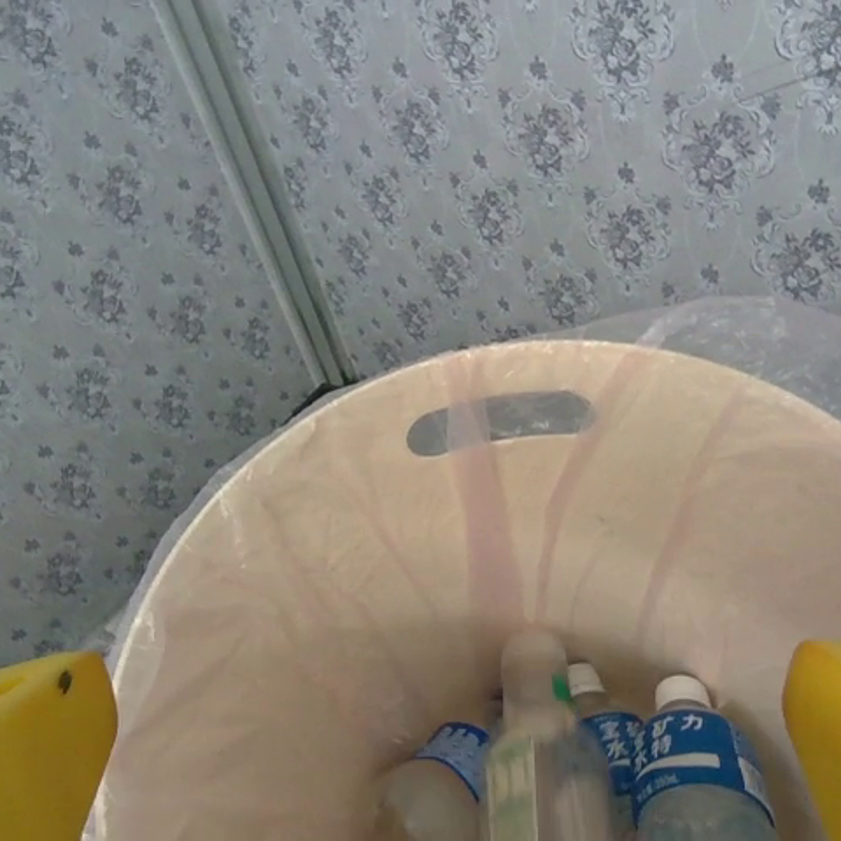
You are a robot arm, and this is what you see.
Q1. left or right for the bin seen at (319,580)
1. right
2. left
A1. 2

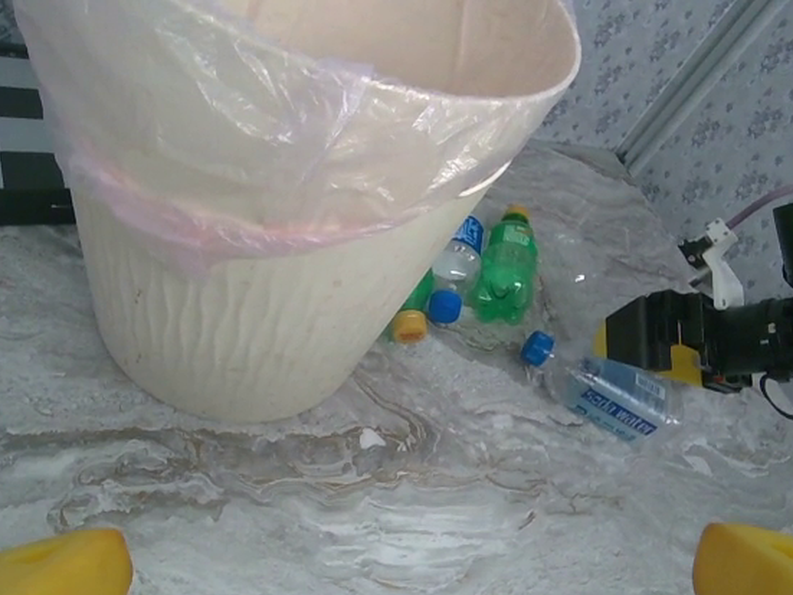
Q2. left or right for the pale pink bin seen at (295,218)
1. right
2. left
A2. 2

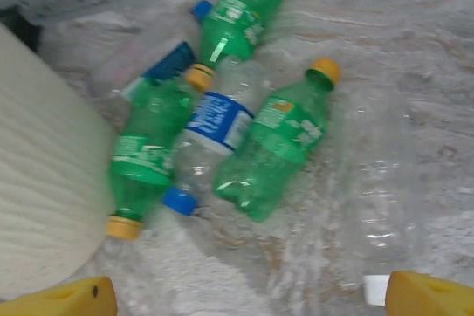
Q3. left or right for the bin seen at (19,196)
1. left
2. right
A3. 1

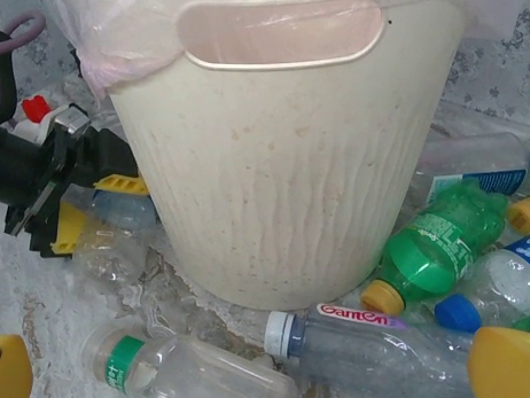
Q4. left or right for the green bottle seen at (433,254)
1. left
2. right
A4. 2

